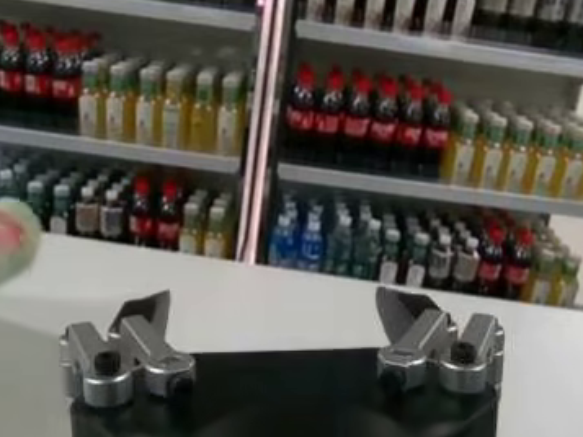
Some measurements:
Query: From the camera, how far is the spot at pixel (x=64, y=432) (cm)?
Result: 34.0 centimeters
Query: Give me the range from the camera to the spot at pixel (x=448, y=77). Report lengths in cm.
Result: 164.7 centimeters
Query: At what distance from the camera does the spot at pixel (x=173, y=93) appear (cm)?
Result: 139.0 centimeters
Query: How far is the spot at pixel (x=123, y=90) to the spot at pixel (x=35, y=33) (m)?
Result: 0.266 meters
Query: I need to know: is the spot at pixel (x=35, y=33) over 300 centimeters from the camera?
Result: no
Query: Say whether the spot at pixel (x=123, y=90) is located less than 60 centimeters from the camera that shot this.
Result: no
